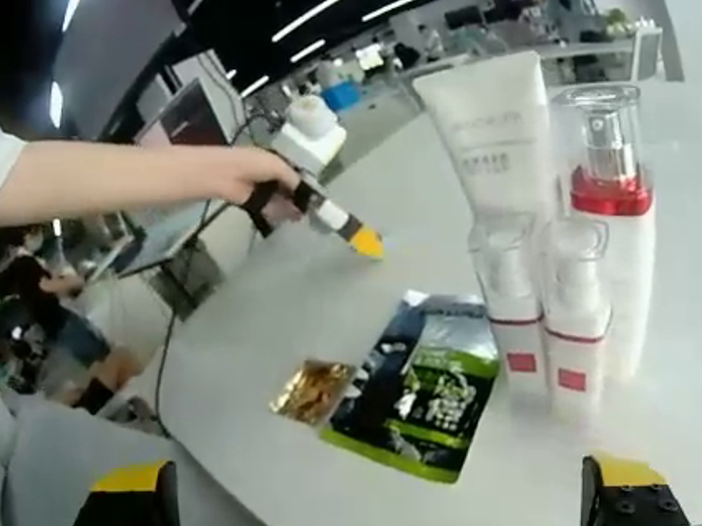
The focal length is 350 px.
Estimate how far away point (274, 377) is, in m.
0.337
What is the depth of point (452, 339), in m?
0.268
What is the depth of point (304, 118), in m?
0.322
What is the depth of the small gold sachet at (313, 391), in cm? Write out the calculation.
Real span ≈ 6.4 cm
Opposite edges: (293, 419), (335, 361)
Apparent span = √((335 − 293)² + (419 − 361)²) = 72 px
Depth = focal length × real span ÷ apparent span = 350 × 6.4 ÷ 72 = 31.1 cm
